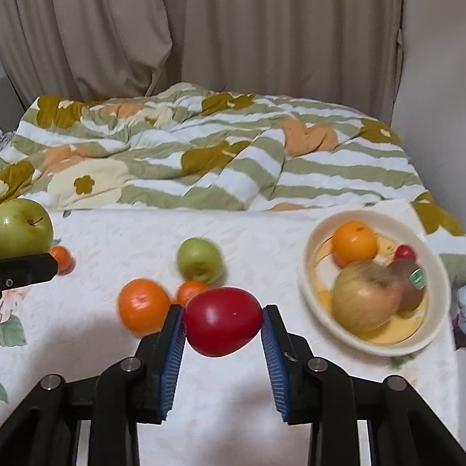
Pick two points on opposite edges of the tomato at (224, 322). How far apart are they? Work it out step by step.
Physical span ≈ 2.8 cm
Edge pixels: (216, 288), (231, 352)
Span in pixels = √((231 - 216)² + (352 - 288)²) = 66 px
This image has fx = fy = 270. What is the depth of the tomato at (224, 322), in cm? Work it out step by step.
Depth = focal length × physical span / span in pixels = 270 × 2.8 / 66 = 11.5 cm
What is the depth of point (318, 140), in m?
0.803
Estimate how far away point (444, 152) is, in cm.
68.6
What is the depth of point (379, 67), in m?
0.961
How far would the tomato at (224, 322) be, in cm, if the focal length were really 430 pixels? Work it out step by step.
Depth = focal length × physical span / span in pixels = 430 × 2.8 / 66 = 18.2 cm
